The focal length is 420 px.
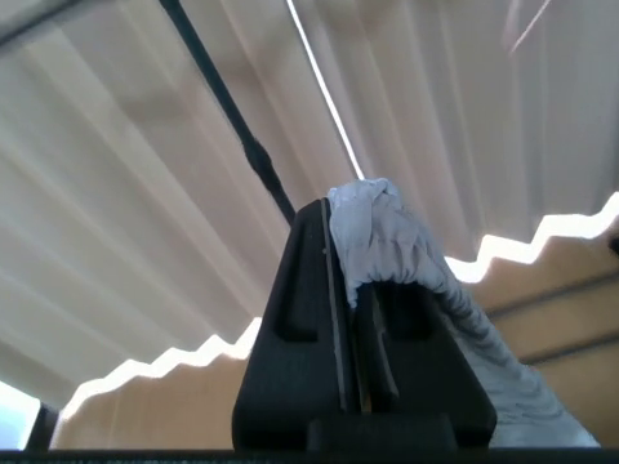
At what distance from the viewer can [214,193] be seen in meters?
0.98

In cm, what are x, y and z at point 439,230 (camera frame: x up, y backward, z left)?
(0.6, -117.2, -35.7)

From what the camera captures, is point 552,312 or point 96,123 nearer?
point 96,123

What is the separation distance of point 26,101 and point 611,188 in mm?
1405

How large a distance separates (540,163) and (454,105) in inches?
12.56

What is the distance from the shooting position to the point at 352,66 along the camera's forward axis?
822mm

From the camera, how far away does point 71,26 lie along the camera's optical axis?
69.9 centimetres

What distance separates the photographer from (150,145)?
865mm

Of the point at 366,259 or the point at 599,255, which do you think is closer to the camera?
the point at 366,259

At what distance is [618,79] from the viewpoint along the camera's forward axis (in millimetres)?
916

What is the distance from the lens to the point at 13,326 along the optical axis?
1214 millimetres

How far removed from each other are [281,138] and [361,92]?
0.634 ft

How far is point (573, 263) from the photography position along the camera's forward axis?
3.875 feet

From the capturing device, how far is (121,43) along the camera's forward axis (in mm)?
724

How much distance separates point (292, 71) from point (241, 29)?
120mm

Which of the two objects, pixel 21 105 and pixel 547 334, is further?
pixel 547 334

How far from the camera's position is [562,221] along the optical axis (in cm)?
121.4

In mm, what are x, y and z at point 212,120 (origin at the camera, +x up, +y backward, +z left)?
(225, -842, 197)

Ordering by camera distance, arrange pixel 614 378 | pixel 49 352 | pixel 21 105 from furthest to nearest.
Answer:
pixel 49 352
pixel 614 378
pixel 21 105

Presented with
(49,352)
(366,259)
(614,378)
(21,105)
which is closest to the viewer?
(366,259)

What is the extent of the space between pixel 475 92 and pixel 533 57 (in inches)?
4.96

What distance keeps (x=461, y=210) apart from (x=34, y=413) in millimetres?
1599

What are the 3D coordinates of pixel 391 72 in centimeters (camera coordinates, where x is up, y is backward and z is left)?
(31.9, -84.2, -16.2)
